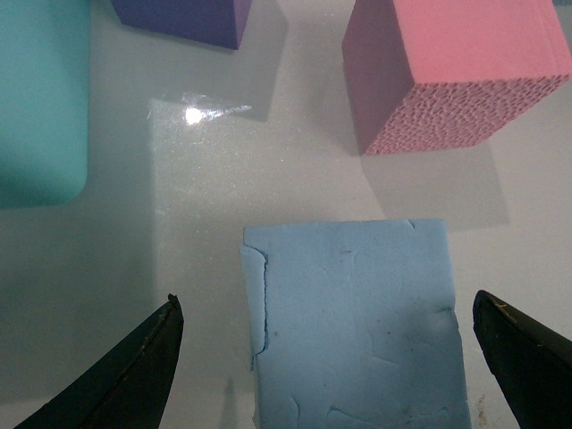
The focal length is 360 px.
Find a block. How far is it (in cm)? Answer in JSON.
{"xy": [356, 340], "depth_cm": 9.3}
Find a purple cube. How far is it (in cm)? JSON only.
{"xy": [207, 21], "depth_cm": 16.6}
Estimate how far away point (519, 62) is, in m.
0.119
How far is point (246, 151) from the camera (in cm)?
17.4
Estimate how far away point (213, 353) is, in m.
0.151
